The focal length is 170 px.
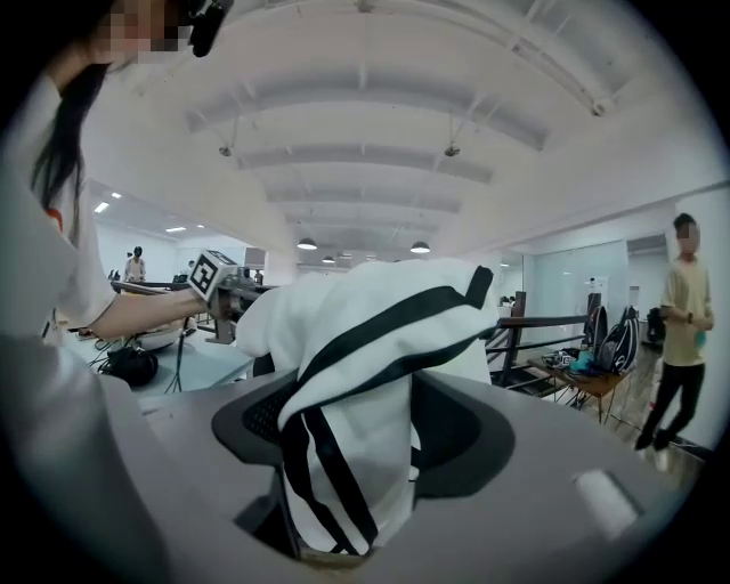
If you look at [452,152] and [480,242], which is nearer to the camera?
[452,152]

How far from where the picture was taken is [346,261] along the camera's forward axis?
7034 mm

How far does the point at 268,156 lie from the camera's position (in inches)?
108.05

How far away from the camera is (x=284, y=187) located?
12.727 ft

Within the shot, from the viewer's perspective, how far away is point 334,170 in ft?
10.81

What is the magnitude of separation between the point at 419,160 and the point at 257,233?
451.4cm

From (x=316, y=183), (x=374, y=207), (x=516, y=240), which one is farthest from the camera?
(x=374, y=207)

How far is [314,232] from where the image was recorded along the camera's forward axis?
20.992 feet

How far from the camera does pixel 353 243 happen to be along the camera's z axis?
6.96 m

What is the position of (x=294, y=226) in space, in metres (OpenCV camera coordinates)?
(-2.560, -2.315, 6.026)

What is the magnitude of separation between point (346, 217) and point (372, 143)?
2857mm

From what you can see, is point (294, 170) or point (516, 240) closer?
point (516, 240)

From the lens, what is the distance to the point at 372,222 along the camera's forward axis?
17.991 feet

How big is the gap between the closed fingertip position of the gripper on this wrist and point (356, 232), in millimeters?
6462

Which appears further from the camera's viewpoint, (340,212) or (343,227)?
(343,227)

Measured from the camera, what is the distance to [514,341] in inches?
39.00

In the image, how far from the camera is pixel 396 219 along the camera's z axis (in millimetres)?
5142

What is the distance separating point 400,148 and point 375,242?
4294 mm

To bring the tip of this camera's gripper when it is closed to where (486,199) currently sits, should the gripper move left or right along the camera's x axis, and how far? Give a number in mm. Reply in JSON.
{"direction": "right", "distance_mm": 2763}

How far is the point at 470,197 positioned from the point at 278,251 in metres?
6.23

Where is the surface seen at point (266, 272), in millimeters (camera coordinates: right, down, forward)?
(-3412, -566, 5610)

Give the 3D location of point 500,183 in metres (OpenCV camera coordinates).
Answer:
(2.758, -2.117, 2.610)

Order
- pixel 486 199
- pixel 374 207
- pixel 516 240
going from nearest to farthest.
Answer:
pixel 516 240, pixel 486 199, pixel 374 207

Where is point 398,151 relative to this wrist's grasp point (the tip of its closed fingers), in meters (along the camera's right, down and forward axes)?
(0.654, -2.552, 2.523)

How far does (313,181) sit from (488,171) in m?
3.86

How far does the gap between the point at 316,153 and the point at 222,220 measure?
98.63 inches
